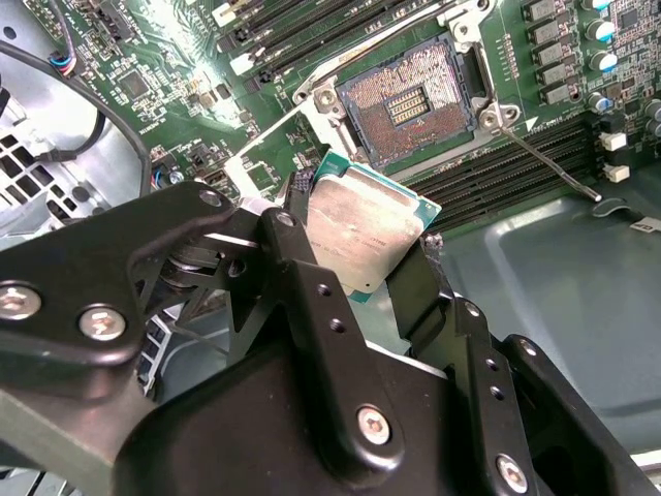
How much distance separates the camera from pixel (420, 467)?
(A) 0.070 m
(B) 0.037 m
A
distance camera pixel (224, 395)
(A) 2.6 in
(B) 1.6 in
A
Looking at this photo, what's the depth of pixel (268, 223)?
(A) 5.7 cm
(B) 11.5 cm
B
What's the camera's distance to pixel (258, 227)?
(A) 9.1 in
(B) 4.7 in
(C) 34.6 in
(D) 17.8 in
B
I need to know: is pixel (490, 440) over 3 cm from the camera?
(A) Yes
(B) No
A
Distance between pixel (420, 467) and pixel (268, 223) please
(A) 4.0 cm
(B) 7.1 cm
B
